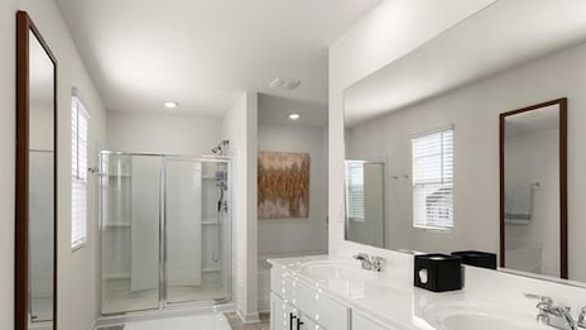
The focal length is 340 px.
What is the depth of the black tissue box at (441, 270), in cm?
156.2
